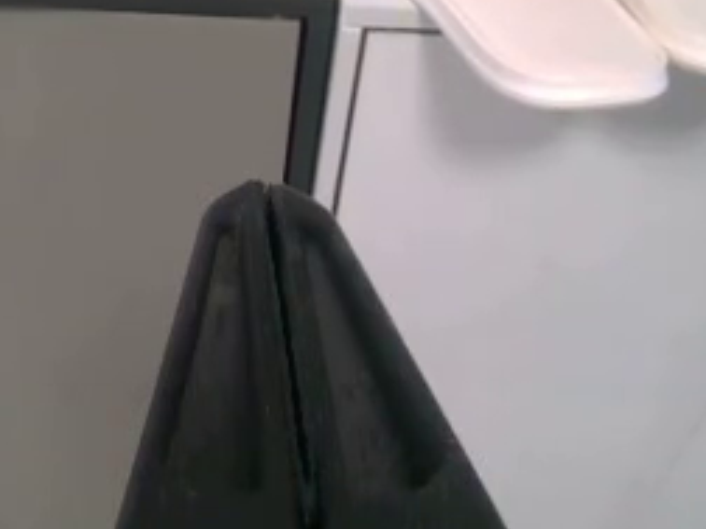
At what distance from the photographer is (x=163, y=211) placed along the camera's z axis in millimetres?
406

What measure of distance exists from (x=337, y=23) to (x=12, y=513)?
412mm

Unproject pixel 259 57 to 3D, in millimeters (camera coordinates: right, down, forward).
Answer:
(-37, -81, 355)

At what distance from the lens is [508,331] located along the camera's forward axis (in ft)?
1.573

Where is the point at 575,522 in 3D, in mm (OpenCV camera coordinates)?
(140, 166, 625)

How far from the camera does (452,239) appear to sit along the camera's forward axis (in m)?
0.428

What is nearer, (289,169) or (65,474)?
(289,169)

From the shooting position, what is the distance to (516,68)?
29.6cm

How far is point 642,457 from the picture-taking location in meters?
0.573

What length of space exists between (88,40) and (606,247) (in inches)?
9.85

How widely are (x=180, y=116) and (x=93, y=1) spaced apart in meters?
0.060

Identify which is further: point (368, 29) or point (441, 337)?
point (441, 337)

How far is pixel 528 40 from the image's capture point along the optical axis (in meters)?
0.310

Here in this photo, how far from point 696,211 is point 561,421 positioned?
15.9 cm

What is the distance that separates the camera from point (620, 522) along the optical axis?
0.628m

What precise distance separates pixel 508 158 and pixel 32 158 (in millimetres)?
202

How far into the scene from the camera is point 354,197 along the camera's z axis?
0.405 metres

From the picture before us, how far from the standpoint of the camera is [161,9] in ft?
1.111

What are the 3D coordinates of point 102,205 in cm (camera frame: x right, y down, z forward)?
(-11.3, -2.6, 40.1)
